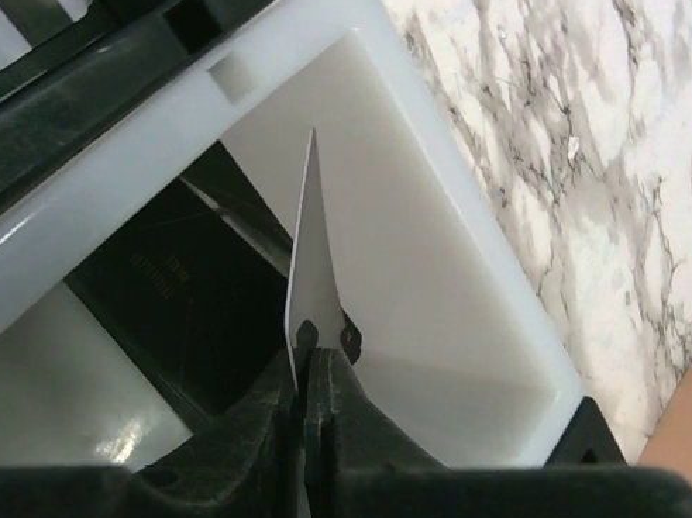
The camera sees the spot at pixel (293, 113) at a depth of 5.3 in.
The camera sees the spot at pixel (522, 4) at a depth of 10.2 in.
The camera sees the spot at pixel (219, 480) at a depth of 2.8 in.
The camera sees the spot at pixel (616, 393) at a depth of 12.5 in.
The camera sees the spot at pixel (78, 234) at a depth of 3.2 in.
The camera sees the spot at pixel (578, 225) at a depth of 11.4 in.
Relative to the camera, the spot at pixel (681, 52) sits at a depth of 13.5 in.
